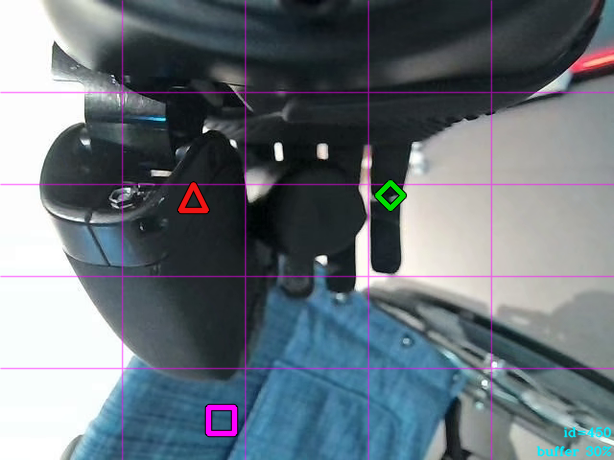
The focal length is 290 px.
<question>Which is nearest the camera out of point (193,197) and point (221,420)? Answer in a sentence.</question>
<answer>Between point (193,197) and point (221,420), the one that comes first in depth is point (193,197).</answer>
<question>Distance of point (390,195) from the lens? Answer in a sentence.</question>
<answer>In camera coordinates, point (390,195) has a depth of 13.7 centimetres.</answer>
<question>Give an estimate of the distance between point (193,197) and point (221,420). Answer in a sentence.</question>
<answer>The actual distance between point (193,197) and point (221,420) is close to 21.7 centimetres.</answer>
